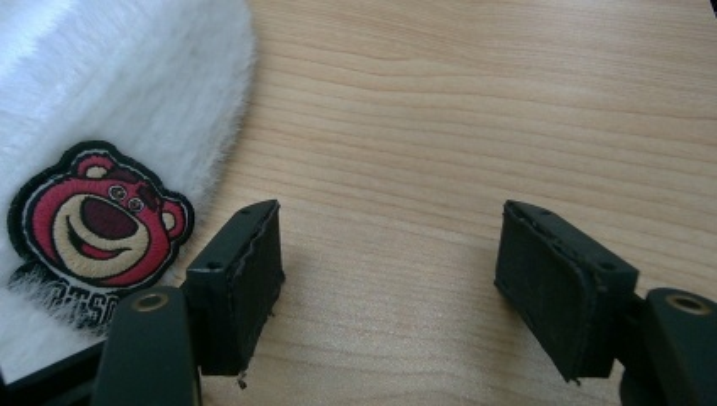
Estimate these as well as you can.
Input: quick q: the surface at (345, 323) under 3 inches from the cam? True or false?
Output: False.
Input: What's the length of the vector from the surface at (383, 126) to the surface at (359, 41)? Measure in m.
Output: About 0.049 metres.
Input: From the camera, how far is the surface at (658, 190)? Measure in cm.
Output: About 13.0 centimetres.
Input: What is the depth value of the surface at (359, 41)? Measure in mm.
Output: About 169 millimetres.
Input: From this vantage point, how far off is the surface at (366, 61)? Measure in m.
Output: About 0.163 metres.
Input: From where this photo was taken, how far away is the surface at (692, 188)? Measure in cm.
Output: About 12.9 centimetres.
